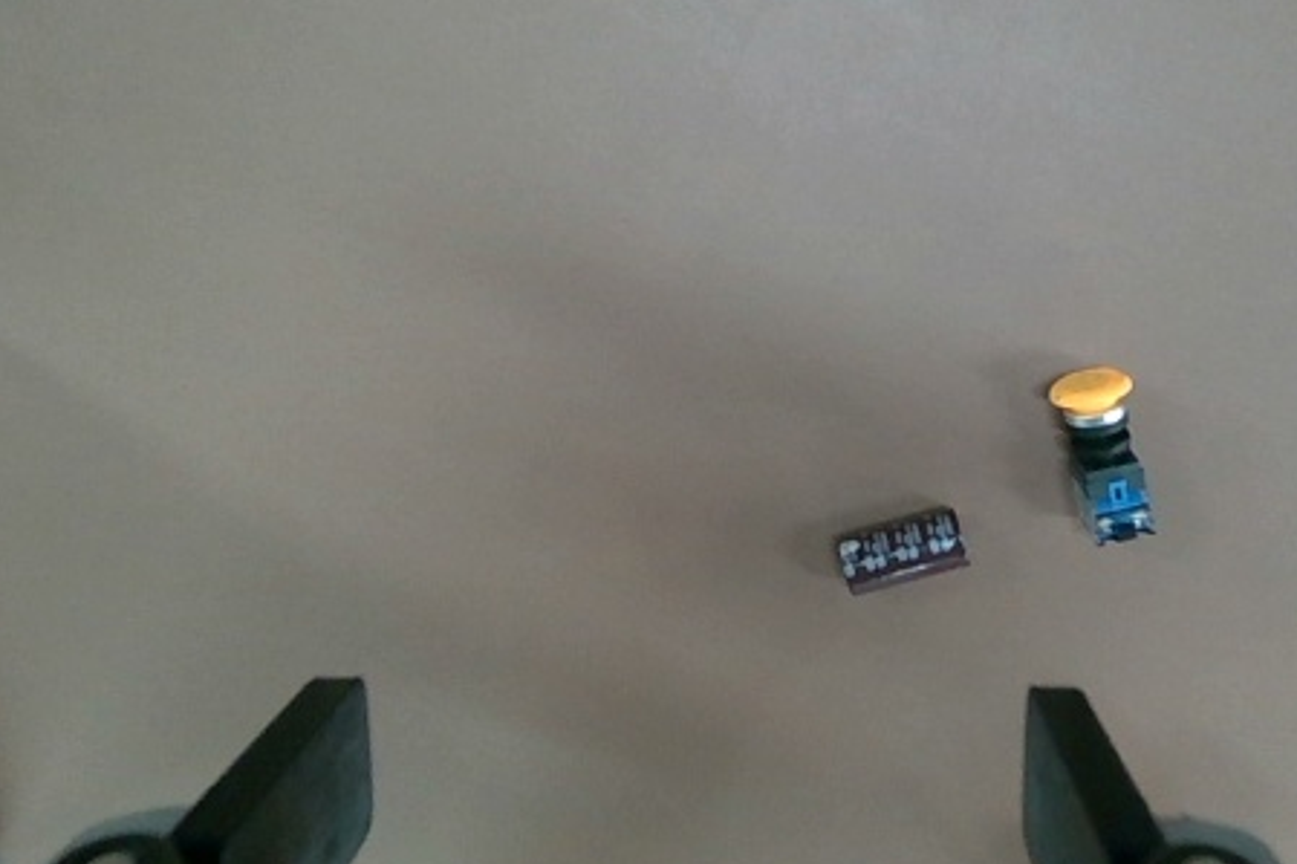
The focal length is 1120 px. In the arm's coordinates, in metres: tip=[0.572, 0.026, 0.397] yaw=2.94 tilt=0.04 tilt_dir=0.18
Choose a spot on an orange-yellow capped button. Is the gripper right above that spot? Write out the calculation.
Orange-yellow capped button: at (1099, 446)
Spot straight below the gripper: (782, 322)
Error right in the picture ≈ 0.153 m
Error up in the picture ≈ -0.058 m
Picture right, in the arm's axes = (cos(yaw), sin(yaw)) = (cos(2.94), sin(2.94)) = (-0.980, 0.200)
Picture up, in the arm's axes = (-sin(yaw), cos(yaw)) = (-0.200, -0.980)
Move = error right × picture right + error up × picture up = 0.153 × (-0.980, 0.200) + (-0.058) × (-0.200, -0.980) = (-0.138, 0.087) m
Target = tip + move = (0.572, 0.026) + (-0.138, 0.087) = (0.434, 0.113) m
Length of the move = √((-0.138)² + 0.087²) = 0.163 m
Lined up (within 0.02 m)? 0.163 ≥ 0.02, so no
